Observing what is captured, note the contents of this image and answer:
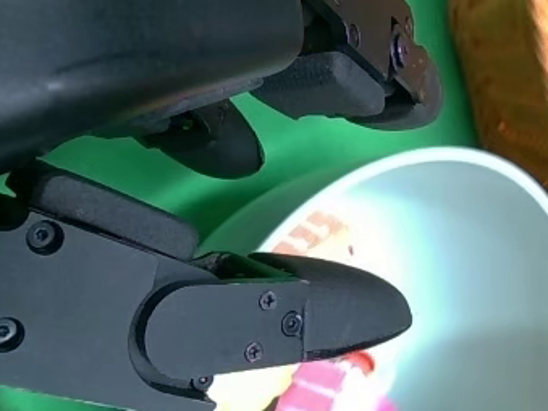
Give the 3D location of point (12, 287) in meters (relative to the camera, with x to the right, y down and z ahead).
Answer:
(-0.033, 0.010, 0.082)

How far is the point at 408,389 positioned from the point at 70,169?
0.197 metres

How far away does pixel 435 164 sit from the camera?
0.737 ft

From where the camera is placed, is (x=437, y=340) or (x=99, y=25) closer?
(x=99, y=25)

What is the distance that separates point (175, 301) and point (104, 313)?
0.47 inches

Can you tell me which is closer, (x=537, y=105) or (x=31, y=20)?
(x=31, y=20)

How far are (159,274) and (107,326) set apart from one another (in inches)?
0.48

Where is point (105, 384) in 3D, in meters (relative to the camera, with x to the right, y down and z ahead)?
(-0.024, 0.026, 0.092)

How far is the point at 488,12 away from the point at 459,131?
73mm

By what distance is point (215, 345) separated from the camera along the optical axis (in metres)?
0.104

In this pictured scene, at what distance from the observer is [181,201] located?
0.865ft

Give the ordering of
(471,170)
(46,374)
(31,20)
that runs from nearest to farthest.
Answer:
(31,20), (46,374), (471,170)

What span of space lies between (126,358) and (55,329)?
0.012m

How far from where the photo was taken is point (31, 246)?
0.277 feet

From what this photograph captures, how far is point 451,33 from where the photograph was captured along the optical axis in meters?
0.332

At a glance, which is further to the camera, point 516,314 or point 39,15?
point 516,314

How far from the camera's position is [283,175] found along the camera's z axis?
0.290m

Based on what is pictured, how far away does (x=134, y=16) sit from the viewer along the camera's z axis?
6.6cm

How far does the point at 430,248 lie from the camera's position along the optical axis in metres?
0.290

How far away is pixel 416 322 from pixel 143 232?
0.237 m

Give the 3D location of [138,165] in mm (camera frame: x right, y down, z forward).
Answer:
(-53, -15, 254)

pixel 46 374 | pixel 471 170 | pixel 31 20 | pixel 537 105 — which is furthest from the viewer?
pixel 537 105

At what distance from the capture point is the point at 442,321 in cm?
31.1
